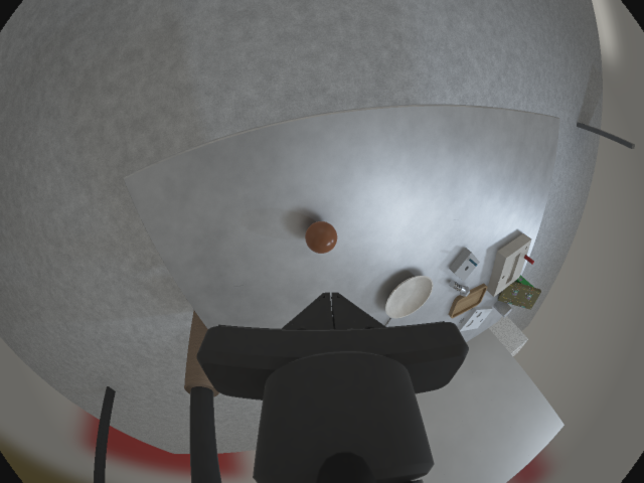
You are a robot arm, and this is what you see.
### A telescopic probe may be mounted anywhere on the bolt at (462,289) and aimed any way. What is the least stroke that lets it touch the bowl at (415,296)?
6.6 centimetres

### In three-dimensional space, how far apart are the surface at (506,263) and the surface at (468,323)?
26.5 centimetres

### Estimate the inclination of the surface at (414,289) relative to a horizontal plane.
2 degrees

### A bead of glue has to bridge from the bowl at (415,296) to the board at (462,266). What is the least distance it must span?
5.9 centimetres

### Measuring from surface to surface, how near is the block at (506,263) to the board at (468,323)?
6.7 centimetres

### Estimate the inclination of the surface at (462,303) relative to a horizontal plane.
3 degrees

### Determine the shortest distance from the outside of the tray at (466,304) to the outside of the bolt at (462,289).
1.3 centimetres

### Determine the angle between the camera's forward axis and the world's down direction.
34 degrees

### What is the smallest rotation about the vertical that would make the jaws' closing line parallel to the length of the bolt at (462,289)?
33 degrees

